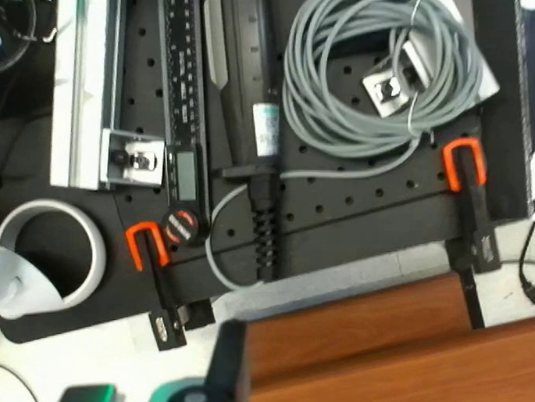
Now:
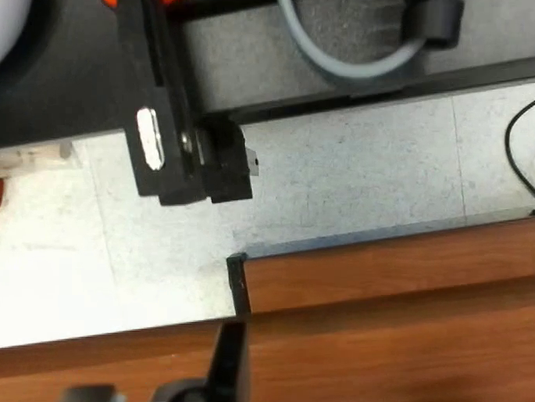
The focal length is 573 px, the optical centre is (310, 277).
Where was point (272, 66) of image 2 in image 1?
[209, 284]
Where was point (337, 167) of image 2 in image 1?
hidden
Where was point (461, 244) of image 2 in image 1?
[394, 300]
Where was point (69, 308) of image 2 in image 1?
[102, 375]
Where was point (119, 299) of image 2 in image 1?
[141, 364]
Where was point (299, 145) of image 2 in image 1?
hidden
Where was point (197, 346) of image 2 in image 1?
out of view
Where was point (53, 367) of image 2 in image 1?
out of view
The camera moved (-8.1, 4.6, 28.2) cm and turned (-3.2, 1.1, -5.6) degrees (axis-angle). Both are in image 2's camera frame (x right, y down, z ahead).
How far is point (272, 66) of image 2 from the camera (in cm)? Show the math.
Match in image 1: (209, 284)
Lens distortion: small
With the camera's turn undone = (209, 284) rotated by (3.2, -1.1, 5.6) degrees = (199, 242)
Disparity in y = 242 − 66 = 176 px
Pixels from centre = 242 − 277 = -35 px
Depth = (focal length × move down − pixels from centre × move ahead) ÷ disparity = (573 × 4.6 − (-35) × 28.2) ÷ 176 = (2635.8 − (-987)) ÷ 176 = 3622.8 ÷ 176 = 20.6 cm
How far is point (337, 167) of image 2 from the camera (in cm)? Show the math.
Match in image 1: hidden, so can't triangulate
Depth ≈ 96.1 cm
